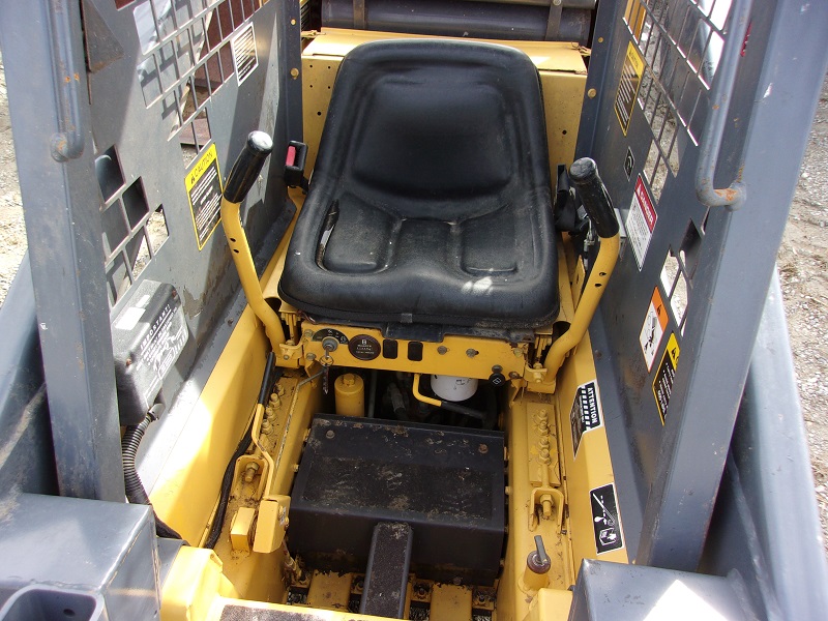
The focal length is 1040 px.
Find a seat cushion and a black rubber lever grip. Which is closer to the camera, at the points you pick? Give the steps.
Seat cushion: at (429, 193), depth: about 197.6 cm
Black rubber lever grip: at (594, 196), depth: about 156.4 cm
Comparison: 156.4 < 197.6
Closer to the camera: black rubber lever grip
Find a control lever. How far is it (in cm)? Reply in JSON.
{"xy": [600, 265], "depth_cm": 165.3}
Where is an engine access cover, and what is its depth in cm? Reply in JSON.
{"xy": [400, 493], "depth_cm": 170.2}
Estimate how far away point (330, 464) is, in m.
1.75
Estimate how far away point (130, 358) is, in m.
1.41
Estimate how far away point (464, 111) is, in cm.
192.5
